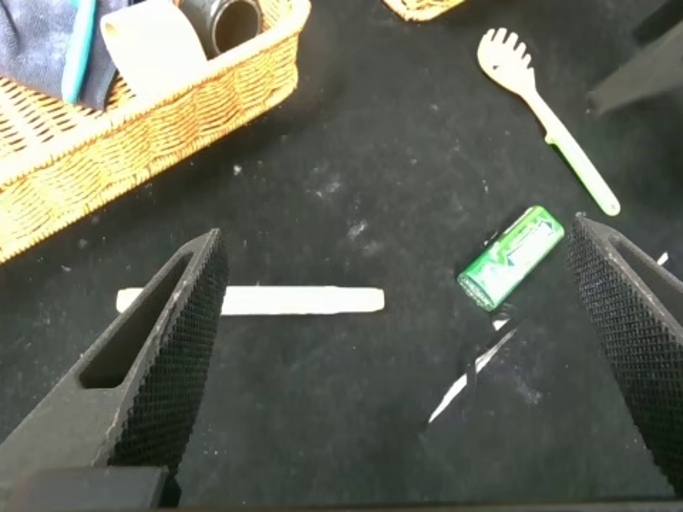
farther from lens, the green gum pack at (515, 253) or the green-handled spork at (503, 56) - the green-handled spork
